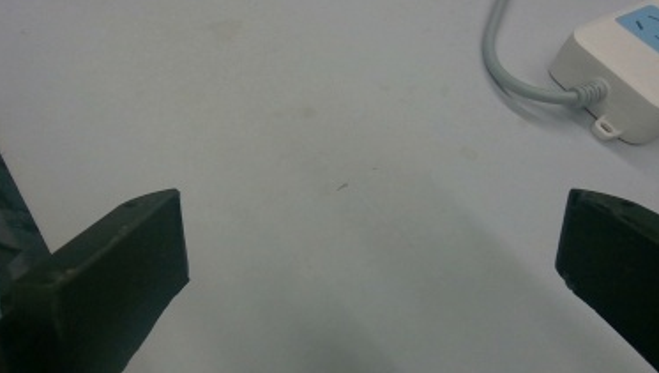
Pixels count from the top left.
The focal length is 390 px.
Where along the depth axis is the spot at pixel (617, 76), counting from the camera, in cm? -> ~19.6 cm
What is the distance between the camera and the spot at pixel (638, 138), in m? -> ~0.203 m
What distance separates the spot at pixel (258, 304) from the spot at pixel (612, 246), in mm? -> ~128 mm
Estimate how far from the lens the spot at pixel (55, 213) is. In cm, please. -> ~18.1 cm
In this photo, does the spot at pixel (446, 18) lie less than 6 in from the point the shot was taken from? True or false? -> False
